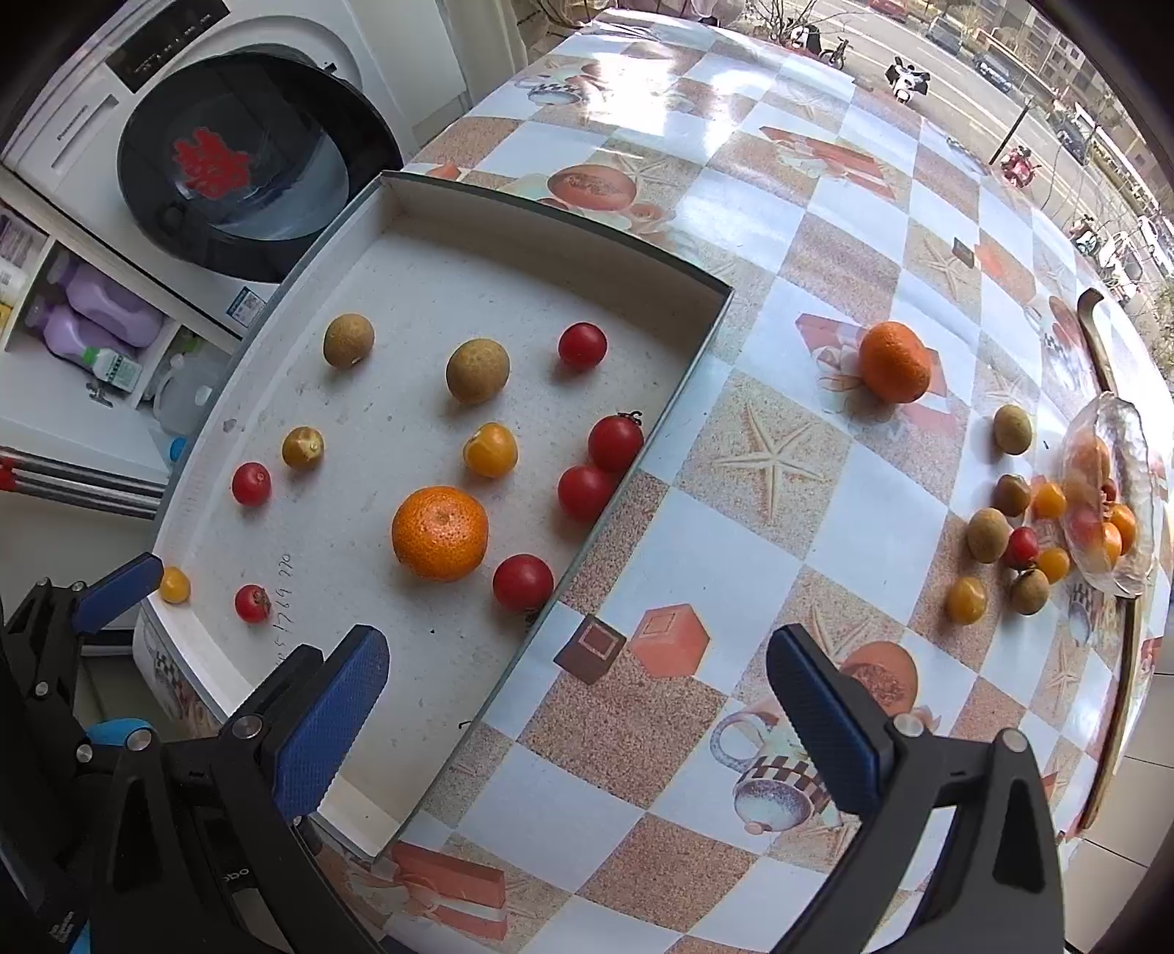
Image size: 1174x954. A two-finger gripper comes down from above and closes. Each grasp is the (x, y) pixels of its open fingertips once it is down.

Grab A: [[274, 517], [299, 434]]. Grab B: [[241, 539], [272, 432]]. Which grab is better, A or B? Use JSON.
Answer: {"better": "B", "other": "slips"}

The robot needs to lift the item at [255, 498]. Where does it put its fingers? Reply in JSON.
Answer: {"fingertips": [[250, 528], [271, 446]]}

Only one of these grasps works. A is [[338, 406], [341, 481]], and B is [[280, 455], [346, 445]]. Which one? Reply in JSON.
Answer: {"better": "B", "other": "slips"}

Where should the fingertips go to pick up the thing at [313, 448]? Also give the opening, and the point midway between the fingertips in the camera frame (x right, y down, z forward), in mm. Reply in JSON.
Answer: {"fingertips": [[296, 492], [328, 412]], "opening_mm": 43, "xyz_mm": [-131, -24, 196]}

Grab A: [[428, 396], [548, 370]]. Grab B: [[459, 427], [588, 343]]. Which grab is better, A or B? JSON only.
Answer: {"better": "A", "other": "blocked"}

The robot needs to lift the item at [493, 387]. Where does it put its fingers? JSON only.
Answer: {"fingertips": [[435, 429], [538, 339]]}

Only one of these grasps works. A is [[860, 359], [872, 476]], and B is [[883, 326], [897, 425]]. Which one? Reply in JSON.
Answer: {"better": "B", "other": "finger_hits_object"}

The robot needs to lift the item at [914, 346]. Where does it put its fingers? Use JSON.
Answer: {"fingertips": [[845, 324], [921, 423]]}

